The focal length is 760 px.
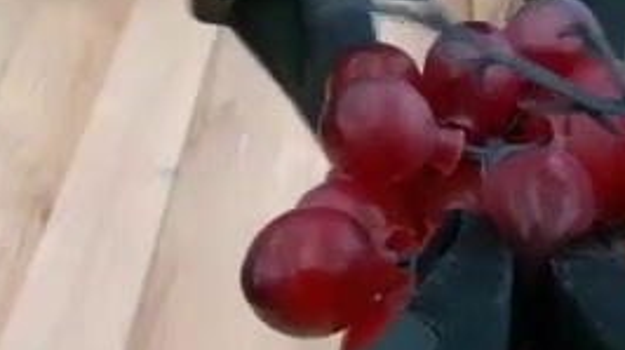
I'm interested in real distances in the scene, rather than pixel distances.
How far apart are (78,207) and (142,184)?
2.7cm

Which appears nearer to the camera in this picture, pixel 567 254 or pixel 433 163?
pixel 567 254

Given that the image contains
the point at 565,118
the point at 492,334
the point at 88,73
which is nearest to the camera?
the point at 492,334

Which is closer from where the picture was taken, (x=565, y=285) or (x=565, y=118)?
(x=565, y=285)

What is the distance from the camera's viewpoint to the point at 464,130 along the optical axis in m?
0.13

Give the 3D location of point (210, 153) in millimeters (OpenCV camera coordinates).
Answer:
(-45, -10, 367)

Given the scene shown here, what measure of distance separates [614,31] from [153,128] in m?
0.24

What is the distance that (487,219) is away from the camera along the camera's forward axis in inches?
3.91

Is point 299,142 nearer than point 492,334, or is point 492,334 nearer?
point 492,334

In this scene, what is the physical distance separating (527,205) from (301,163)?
0.27 m

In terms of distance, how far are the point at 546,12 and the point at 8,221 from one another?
10.95 inches

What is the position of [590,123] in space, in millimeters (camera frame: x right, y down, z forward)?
(43, -8, 112)

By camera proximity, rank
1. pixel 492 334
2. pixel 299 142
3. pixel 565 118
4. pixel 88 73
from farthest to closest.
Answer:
1. pixel 88 73
2. pixel 299 142
3. pixel 565 118
4. pixel 492 334

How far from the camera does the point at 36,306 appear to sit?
327mm

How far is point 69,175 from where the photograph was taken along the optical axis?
0.36 metres

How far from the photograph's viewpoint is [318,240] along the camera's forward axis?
0.12 meters

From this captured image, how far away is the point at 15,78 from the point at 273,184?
0.14 m

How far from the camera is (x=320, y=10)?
16.3 centimetres

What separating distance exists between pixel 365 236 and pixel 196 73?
11.44 inches

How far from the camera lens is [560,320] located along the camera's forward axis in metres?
0.09

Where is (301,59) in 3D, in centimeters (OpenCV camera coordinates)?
(-0.2, -2.6, 17.3)

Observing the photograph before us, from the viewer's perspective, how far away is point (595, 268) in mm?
82

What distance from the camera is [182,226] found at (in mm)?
346
